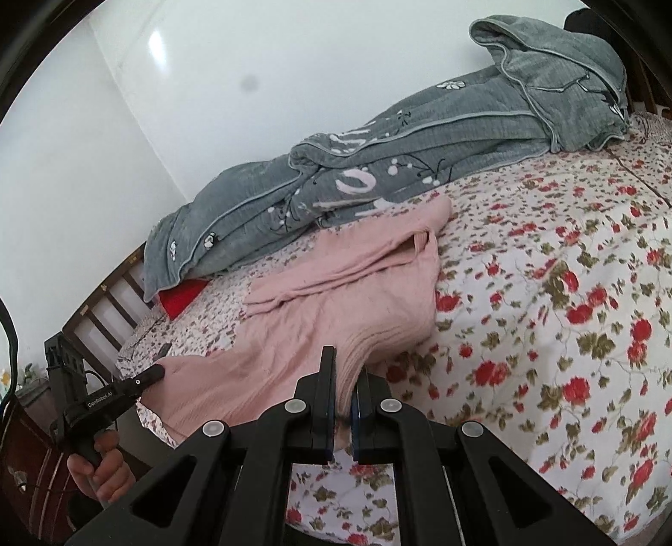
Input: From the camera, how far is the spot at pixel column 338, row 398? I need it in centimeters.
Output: Looking through the camera, the spot at pixel column 338, row 398 is about 8.6 cm away.
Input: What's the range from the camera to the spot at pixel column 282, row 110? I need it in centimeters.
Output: In camera coordinates, the spot at pixel column 282, row 110 has a depth of 85.5 cm.
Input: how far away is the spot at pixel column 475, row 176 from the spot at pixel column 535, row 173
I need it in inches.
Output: The 3D distance between the spot at pixel column 535, row 173 and the spot at pixel column 475, row 176 comes to 5.3 in.
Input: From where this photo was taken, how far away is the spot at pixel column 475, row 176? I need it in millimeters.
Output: Measured from the camera, the spot at pixel column 475, row 176 is 460 mm away.
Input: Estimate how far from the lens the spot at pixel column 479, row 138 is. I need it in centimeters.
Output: From the lens, the spot at pixel column 479, row 138 is about 42.6 cm away.
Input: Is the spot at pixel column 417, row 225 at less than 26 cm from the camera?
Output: no
